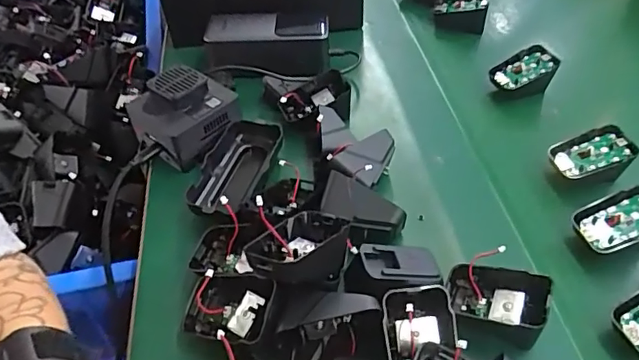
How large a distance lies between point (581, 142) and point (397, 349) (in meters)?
0.277

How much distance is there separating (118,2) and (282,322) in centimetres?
67.1

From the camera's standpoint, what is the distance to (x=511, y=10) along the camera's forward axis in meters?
0.911

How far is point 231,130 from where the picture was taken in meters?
0.486

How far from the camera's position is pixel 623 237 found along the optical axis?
15.27 inches

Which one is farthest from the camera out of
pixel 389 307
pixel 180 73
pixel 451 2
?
pixel 451 2

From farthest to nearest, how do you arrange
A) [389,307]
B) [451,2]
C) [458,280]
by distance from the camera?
[451,2] → [458,280] → [389,307]

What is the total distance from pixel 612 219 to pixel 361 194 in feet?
0.664

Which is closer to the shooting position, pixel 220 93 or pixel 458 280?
pixel 458 280

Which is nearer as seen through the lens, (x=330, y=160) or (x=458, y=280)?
(x=458, y=280)

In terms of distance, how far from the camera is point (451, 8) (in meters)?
0.651

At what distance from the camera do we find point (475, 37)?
64.1 cm

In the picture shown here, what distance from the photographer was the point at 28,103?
0.568 metres

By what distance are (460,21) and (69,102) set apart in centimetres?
46.3

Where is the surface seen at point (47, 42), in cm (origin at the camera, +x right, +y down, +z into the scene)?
(-29.4, -14.9, 57.8)

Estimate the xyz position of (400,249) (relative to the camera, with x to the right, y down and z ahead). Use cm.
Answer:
(5.9, 5.1, 37.1)

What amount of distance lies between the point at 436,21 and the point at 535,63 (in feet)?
0.533

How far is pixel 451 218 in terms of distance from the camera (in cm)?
44.4

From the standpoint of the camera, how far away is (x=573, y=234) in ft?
1.380

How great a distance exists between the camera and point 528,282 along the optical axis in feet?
1.124

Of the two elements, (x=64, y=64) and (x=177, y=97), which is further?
(x=64, y=64)

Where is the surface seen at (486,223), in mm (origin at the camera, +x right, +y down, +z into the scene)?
(141, 37, 427)

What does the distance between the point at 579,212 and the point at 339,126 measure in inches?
8.42
